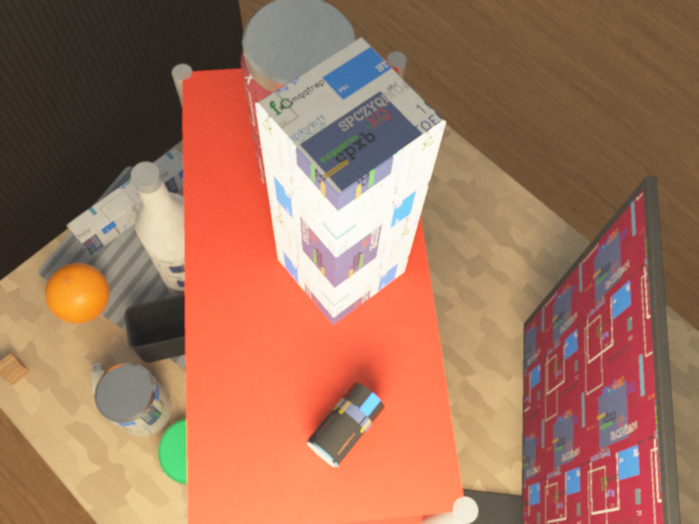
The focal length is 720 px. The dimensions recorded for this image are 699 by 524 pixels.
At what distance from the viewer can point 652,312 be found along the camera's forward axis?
0.527m

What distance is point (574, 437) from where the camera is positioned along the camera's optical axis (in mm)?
668

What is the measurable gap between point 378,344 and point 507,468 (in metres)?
0.545

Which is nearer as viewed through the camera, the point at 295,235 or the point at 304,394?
the point at 295,235

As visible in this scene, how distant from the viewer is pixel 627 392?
55.5 cm

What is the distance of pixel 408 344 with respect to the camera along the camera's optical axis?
50.5 cm

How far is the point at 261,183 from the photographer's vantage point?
55.1cm

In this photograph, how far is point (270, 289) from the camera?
20.39 inches

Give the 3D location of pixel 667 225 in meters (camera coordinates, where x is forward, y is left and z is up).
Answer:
(2.079, -0.913, 0.104)

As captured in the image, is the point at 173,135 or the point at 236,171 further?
the point at 173,135

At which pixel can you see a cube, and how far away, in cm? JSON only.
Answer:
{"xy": [12, 368], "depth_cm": 96.7}

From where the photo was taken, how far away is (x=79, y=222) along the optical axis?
40.63 inches

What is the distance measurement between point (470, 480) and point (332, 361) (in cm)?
53.8

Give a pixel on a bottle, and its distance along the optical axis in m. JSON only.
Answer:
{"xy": [161, 225], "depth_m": 0.843}

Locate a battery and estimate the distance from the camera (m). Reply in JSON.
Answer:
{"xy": [345, 424], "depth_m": 0.457}

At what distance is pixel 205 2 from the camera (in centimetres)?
138.2

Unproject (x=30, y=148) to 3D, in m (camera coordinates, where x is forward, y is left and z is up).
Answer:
(1.302, 0.575, 0.204)

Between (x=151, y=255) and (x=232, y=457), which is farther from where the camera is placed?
(x=151, y=255)

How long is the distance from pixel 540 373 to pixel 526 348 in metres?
0.078

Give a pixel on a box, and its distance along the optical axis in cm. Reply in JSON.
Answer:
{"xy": [347, 175], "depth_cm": 33.4}

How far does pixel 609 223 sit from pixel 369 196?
0.357m
